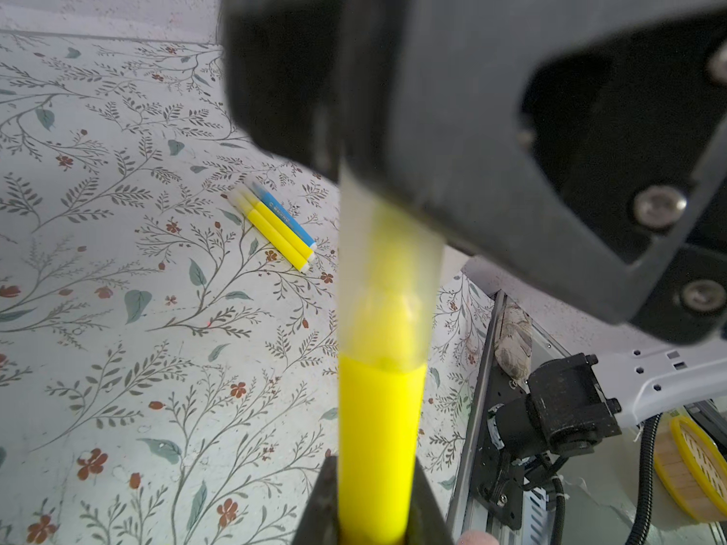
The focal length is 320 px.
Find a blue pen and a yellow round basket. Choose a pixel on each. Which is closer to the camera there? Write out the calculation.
Blue pen: pixel (257, 188), depth ≈ 43.3 cm
Yellow round basket: pixel (696, 475), depth ≈ 56.7 cm
Depths: 43.3 < 56.7
Closer to the camera: blue pen
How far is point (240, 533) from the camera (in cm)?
23.6
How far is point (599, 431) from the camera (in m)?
0.330
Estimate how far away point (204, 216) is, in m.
0.368
